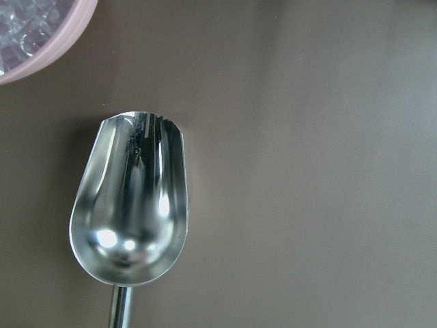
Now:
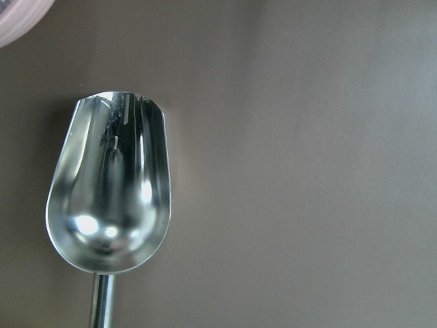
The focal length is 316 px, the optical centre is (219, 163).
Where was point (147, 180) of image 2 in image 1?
[165, 196]
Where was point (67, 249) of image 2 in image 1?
[89, 262]
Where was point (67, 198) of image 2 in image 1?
[89, 213]
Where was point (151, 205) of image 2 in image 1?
[168, 219]
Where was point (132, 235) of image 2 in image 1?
[149, 248]
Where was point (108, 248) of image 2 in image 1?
[127, 261]
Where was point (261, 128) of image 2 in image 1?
[274, 147]
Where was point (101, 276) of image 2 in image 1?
[120, 288]
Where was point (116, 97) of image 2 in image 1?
[137, 116]
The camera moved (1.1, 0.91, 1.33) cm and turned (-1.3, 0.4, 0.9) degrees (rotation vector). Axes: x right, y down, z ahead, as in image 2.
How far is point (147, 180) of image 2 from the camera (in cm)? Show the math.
Match in image 1: (165, 196)
Lens distortion: small
Without the rotation = (165, 196) rotated by (1.3, -0.4, -0.9) degrees = (163, 190)
Shift in x = 163 − 147 = 16 px
Pixels from centre = 163 − 219 = -56 px
Depth = (focal length × move right − pixels from centre × move ahead) / shift = (316 × 1.1 − (-56) × 1.33) / 16 = (347.6 − (-74.48)) / 16 = 422.08 / 16 = 26.4 cm
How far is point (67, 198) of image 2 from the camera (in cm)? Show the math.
Match in image 1: (89, 213)
Lens distortion: small
Without the rotation = (89, 213) rotated by (1.3, -0.4, -0.9) degrees = (88, 208)
Shift in x = 88 − 67 = 21 px
Pixels from centre = 88 − 219 = -131 px
Depth = (focal length × move right − pixels from centre × move ahead) / shift = (316 × 1.1 − (-131) × 1.33) / 21 = (347.6 − (-174.23)) / 21 = 521.83 / 21 = 24.8 cm
